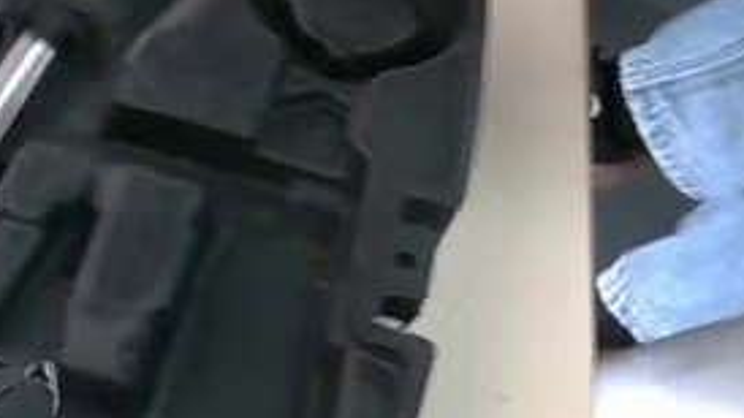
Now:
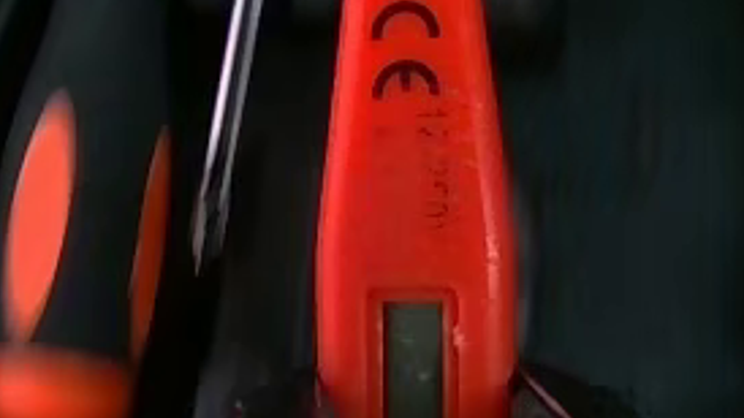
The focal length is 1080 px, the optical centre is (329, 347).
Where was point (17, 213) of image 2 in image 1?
out of view
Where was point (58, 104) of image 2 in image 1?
out of view
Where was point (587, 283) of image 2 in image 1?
out of view
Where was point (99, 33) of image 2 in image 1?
out of view
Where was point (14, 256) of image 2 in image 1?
out of view
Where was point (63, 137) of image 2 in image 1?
out of view
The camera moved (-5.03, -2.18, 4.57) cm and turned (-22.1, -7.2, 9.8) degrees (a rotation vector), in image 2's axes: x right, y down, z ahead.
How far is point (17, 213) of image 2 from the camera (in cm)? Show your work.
Match in image 1: out of view, so can't triangulate
Estimated depth: about 14.3 cm
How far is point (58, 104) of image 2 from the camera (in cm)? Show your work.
Match in image 1: out of view, so can't triangulate
Estimated depth: about 14.6 cm
